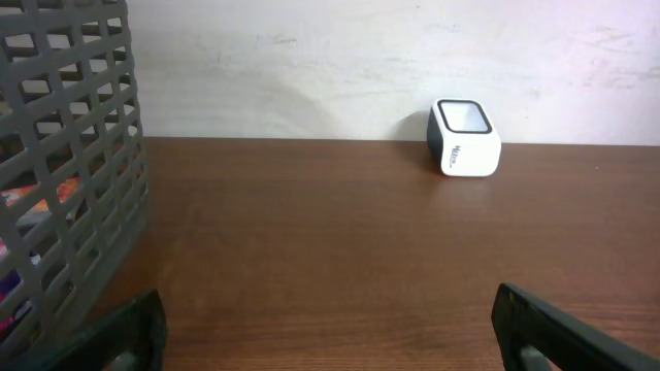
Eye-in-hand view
Input: Estimate how far from the lens the spot at <288, 122> is. (in cm) Round it.
Output: 60 centimeters
Input: Estimate how far from the lens the spot at <452, 164> is. (in cm) Round it.
Output: 50 centimeters
Input: Estimate how far from the lens the spot at <228, 234> is. (in cm) Round it.
Output: 38 centimeters
